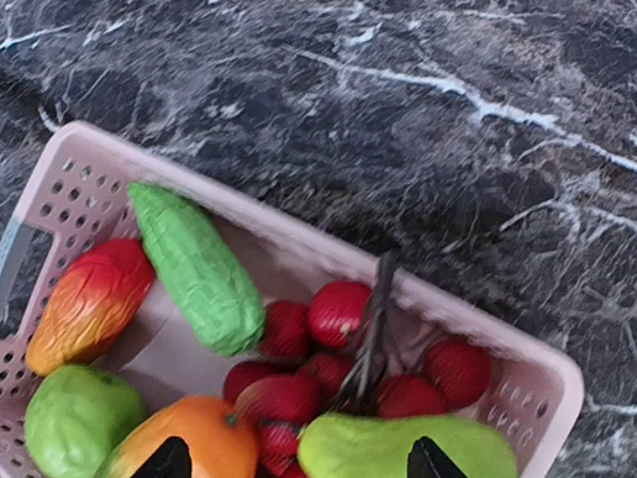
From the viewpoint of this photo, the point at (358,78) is 10.6 inches away.
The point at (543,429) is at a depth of 5.8 inches.
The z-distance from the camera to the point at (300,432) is 6.6 inches.
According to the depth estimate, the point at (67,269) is 8.8 inches from the camera.
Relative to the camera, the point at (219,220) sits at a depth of 10.4 inches.
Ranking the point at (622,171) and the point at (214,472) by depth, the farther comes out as the point at (622,171).
